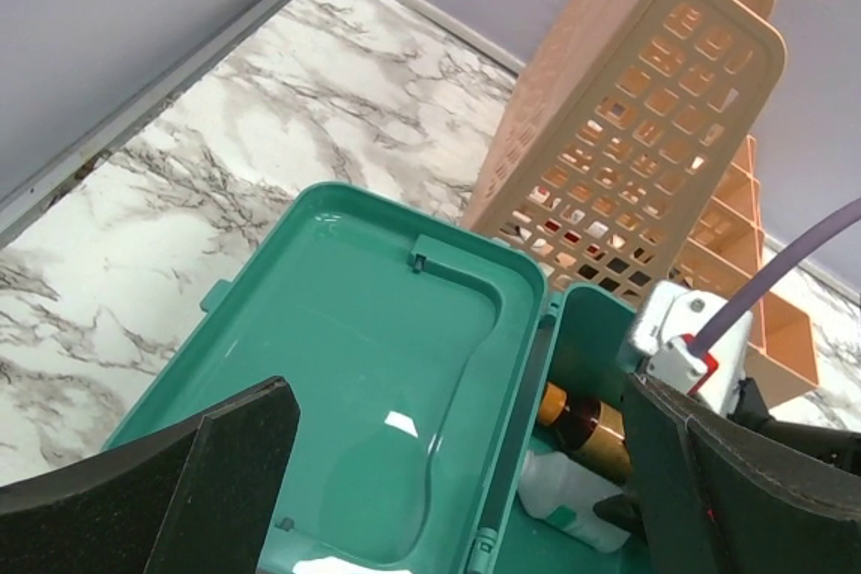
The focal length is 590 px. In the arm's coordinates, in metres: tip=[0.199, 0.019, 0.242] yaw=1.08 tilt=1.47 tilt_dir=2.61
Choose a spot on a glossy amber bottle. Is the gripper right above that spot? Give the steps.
Glossy amber bottle: pixel (586, 425)
Going straight down, the gripper lands at: (327, 520)
Offset right in the picture ≈ 0.178 m
Offset up in the picture ≈ 0.095 m
Picture right, in the arm's axes = (cos(yaw), sin(yaw)) = (cos(1.08), sin(1.08)) = (0.471, 0.882)
Picture up, in the arm's axes = (-sin(yaw), cos(yaw)) = (-0.882, 0.471)
Move = offset right × picture right + offset up × picture up = 0.178 × (0.471, 0.882) + 0.095 × (-0.882, 0.471) = (0.000, 0.202) m
New position = tip + move = (0.199, 0.019) + (0.000, 0.202) = (0.199, 0.221) m
Distance to move = √(0.000² + 0.202²) = 0.202 m
Lined up (within 0.02 m)? 0.202 ≥ 0.02, so no
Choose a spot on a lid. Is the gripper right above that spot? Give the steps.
Lid: pixel (395, 317)
Going straight down, the gripper lands at: (327, 520)
Offset right in the picture ≈ 0.023 m
Offset up in the picture ≈ 0.116 m
Picture right, in the arm's axes = (cos(yaw), sin(yaw)) = (cos(1.08), sin(1.08)) = (0.471, 0.882)
Picture up, in the arm's axes = (-sin(yaw), cos(yaw)) = (-0.882, 0.471)
Move = offset right × picture right + offset up × picture up = 0.023 × (0.471, 0.882) + 0.116 × (-0.882, 0.471) = (-0.091, 0.075) m
New position = tip + move = (0.199, 0.019) + (-0.091, 0.075) = (0.108, 0.094) m
Distance to move = √((-0.091)² + 0.075²) = 0.118 m
Lined up (within 0.02 m)? 0.118 ≥ 0.02, so no
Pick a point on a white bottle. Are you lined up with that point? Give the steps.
White bottle: pixel (559, 493)
Going straight down, the gripper lands at: (327, 520)
Offset right in the picture ≈ 0.155 m
Offset up in the picture ≈ 0.047 m
Picture right, in the arm's axes = (cos(yaw), sin(yaw)) = (cos(1.08), sin(1.08)) = (0.471, 0.882)
Picture up, in the arm's axes = (-sin(yaw), cos(yaw)) = (-0.882, 0.471)
Move = offset right × picture right + offset up × picture up = 0.155 × (0.471, 0.882) + 0.047 × (-0.882, 0.471) = (0.032, 0.159) m
New position = tip + move = (0.199, 0.019) + (0.032, 0.159) = (0.231, 0.178) m
Distance to move = √(0.032² + 0.159²) = 0.162 m
Lined up (within 0.02 m)? 0.162 ≥ 0.02, so no
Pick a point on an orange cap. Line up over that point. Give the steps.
Orange cap: pixel (556, 397)
Going straight down, the gripper lands at: (327, 520)
Offset right in the picture ≈ 0.156 m
Offset up in the picture ≈ 0.113 m
Picture right, in the arm's axes = (cos(yaw), sin(yaw)) = (cos(1.08), sin(1.08)) = (0.471, 0.882)
Picture up, in the arm's axes = (-sin(yaw), cos(yaw)) = (-0.882, 0.471)
Move = offset right × picture right + offset up × picture up = 0.156 × (0.471, 0.882) + 0.113 × (-0.882, 0.471) = (-0.026, 0.191) m
New position = tip + move = (0.199, 0.019) + (-0.026, 0.191) = (0.173, 0.210) m
Distance to move = √((-0.026)² + 0.191²) = 0.193 m
Lined up before moving (within 0.02 m)? 0.193 ≥ 0.02, so no
